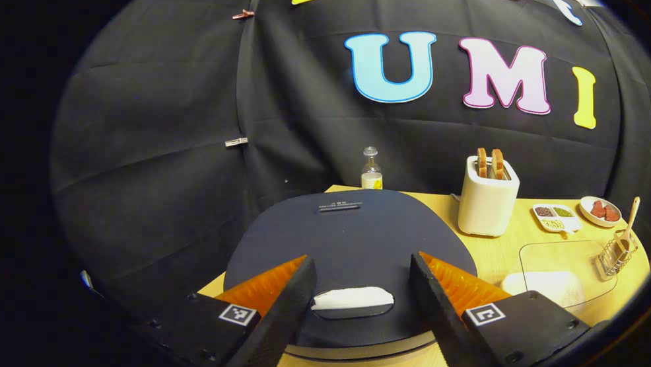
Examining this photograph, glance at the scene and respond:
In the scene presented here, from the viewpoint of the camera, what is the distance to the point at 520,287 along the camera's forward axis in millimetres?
192

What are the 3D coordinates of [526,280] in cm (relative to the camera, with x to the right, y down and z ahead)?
(33.0, 20.5, 19.8)

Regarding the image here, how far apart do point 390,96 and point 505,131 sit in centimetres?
43.3

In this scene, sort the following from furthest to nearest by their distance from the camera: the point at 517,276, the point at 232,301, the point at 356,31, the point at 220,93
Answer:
1. the point at 220,93
2. the point at 356,31
3. the point at 517,276
4. the point at 232,301

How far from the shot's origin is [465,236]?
406mm

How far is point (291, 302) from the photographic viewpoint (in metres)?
0.098

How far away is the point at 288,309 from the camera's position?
3.67 inches

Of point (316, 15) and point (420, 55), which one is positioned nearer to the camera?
point (420, 55)

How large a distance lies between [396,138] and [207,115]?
0.740 metres

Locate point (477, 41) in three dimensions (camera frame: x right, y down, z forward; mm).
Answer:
(481, -546, 412)

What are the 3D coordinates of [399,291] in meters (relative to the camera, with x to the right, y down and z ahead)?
(0.046, 0.086, 0.122)

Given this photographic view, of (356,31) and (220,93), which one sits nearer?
(356,31)

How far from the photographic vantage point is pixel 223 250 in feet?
2.681

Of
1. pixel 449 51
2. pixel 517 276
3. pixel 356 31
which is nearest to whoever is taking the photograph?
pixel 517 276

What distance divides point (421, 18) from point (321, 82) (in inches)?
18.77

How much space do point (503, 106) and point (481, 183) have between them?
40.8 cm

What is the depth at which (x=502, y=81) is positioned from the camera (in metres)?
0.432

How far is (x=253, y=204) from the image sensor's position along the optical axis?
0.966 meters

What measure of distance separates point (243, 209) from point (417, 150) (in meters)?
0.783

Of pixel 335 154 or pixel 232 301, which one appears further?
pixel 335 154

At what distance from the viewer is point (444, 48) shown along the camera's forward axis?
0.484 metres

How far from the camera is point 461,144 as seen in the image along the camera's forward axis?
588 millimetres

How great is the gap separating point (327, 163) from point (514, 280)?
2.415ft
